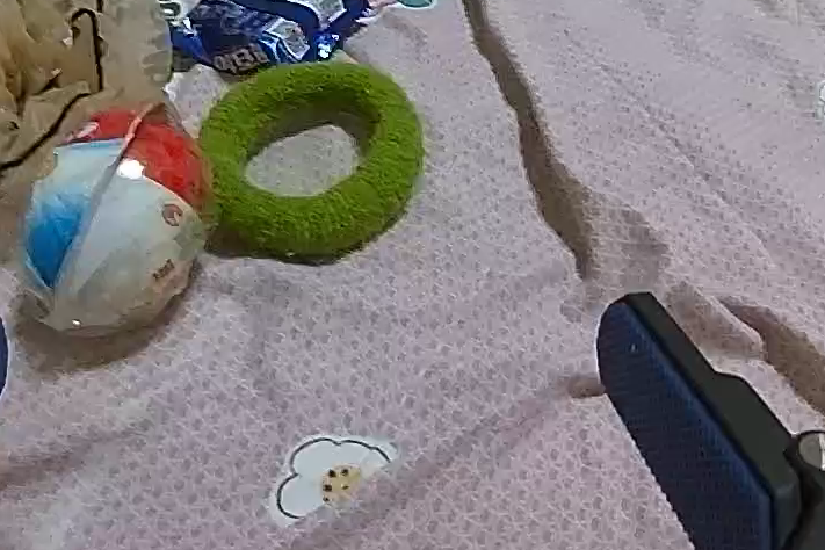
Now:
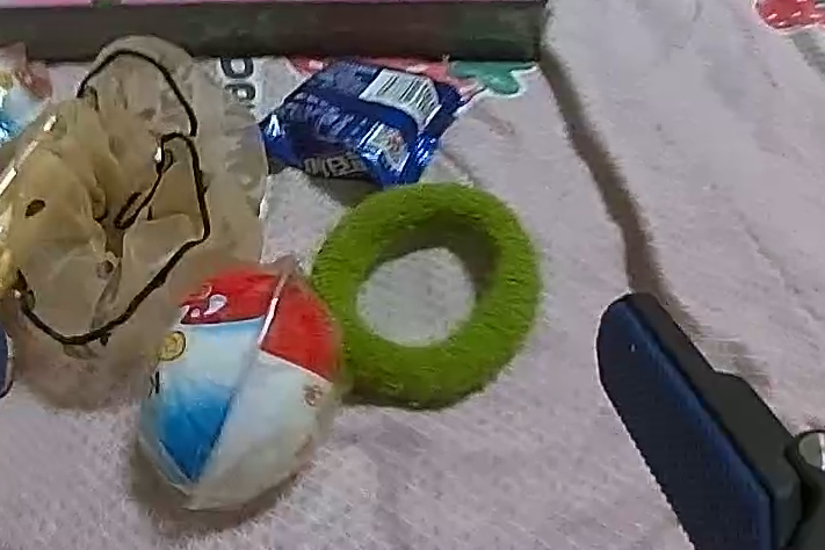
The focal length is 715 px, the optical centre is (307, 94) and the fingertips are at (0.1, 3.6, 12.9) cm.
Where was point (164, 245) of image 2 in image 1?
[61, 102]
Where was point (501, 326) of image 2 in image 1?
[381, 184]
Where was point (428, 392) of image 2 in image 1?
[303, 243]
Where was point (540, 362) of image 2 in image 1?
[424, 228]
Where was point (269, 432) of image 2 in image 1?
[125, 246]
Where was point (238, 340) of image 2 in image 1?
[101, 156]
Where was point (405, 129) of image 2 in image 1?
[306, 22]
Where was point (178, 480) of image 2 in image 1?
[39, 290]
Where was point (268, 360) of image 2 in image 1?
[128, 174]
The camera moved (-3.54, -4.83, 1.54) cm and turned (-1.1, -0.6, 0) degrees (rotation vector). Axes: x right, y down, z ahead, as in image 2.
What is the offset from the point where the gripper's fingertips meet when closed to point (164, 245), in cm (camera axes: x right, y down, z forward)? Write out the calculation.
Match in image 1: (61, 102)
Lens distortion: small
With the camera's turn undone = (61, 102) rotated by (1.1, 0.6, 0) degrees = (69, 88)
Disparity in y = 88 - 245 = -157 px
Pixels from centre = 88 - 94 = -6 px
Depth = (focal length * move down - pixels from centre * move ahead) / disparity = (715 * (-4.83) - (-6) * 1.54) / (-157) = (-3453.45 - (-9.24)) / (-157) = -3444.21 / (-157) = 21.9 cm
Right of the camera ≈ -4.5 cm
Down from the camera ≈ 4.8 cm
From the fingertips = (right, down, depth) - fingertips = (-4.5, 4.8, 21.9) - (0.1, 3.6, 12.9) = (-4.6, 1.2, 9.0) cm
Between the fingers? no
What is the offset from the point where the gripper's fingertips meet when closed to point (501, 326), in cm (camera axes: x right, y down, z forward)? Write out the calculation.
Match in image 1: (381, 184)
Lens distortion: too large to triangulate
Depth by eye ≈ 20.7 cm
Right of the camera ≈ 6.0 cm
Down from the camera ≈ 7.2 cm
From the fingertips = (right, down, depth) - fingertips = (6.0, 7.2, 20.7) - (0.1, 3.6, 12.9) = (5.9, 3.6, 7.8) cm
Between the fingers? no
